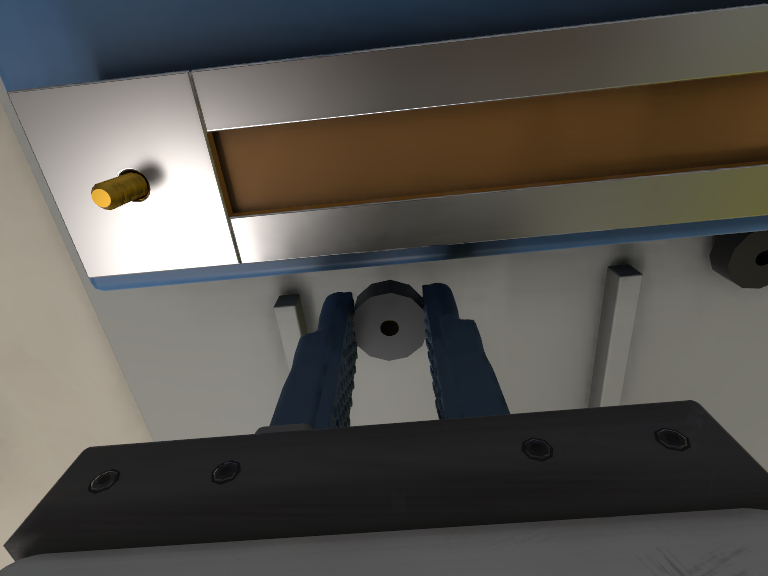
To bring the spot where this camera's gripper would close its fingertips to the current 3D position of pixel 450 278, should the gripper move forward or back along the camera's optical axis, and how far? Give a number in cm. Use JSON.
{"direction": "forward", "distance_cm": 3.0}

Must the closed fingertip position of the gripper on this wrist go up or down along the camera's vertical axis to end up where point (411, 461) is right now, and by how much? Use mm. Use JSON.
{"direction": "down", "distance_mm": 19}

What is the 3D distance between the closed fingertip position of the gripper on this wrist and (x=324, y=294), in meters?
0.04

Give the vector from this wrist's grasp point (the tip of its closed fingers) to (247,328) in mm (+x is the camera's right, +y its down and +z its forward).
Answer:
(-68, 11, 42)

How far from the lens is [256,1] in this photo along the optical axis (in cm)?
10.5

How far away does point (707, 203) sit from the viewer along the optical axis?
0.343 ft

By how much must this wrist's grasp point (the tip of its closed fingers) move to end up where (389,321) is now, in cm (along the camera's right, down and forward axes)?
(0.0, 0.4, -0.1)

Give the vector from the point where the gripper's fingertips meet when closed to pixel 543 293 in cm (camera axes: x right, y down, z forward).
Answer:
(7.2, -0.6, 3.3)

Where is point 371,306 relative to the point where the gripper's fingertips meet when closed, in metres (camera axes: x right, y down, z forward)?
(-0.006, -0.002, -0.016)

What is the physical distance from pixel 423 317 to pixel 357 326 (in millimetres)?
24

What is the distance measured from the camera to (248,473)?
0.07 m

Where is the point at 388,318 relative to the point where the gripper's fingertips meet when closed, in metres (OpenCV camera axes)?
(-0.001, 0.002, -0.014)

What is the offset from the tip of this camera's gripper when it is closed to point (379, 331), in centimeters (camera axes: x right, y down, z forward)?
(-0.4, 0.7, -1.2)

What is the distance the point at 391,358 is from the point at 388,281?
2.9 centimetres

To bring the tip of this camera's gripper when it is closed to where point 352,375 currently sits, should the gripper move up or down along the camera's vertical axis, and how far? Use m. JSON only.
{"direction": "down", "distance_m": 0.019}

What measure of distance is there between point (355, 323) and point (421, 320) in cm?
2.3

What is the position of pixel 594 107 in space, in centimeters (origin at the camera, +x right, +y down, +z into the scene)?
(4.9, -4.2, 9.9)

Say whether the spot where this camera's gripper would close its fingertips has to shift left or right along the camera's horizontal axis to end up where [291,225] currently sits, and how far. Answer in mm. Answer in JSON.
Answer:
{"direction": "left", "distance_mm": 25}

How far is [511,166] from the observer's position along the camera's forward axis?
105 mm

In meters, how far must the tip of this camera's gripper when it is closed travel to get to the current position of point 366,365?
0.06
